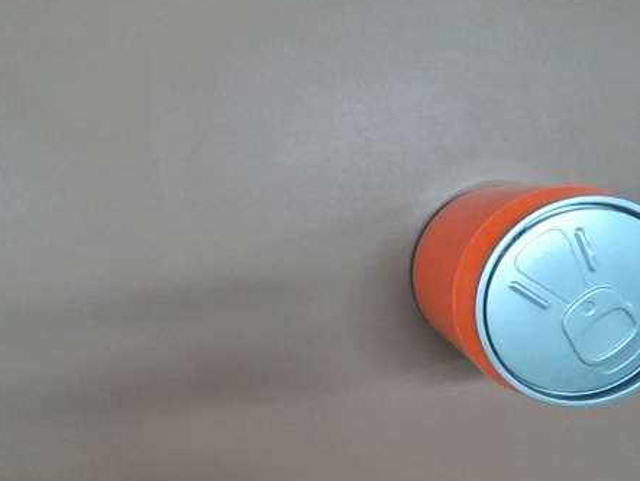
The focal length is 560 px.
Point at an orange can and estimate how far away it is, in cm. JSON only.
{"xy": [559, 286], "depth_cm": 42.0}
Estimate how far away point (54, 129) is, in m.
0.61
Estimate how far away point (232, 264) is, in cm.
63.1
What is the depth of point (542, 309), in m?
0.42
